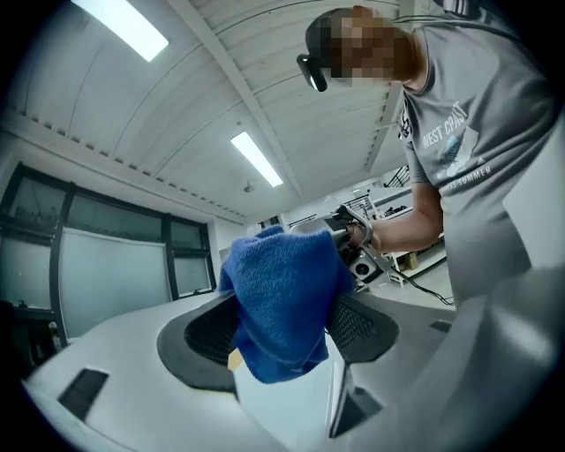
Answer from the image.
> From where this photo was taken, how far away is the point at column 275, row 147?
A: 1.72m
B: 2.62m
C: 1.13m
A
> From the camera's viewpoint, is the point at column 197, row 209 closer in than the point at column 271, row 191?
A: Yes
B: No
A
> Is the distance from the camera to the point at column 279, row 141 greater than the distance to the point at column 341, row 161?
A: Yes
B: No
B
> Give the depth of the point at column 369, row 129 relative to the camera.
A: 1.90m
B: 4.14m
A
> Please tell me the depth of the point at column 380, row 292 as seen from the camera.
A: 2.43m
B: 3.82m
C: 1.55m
A
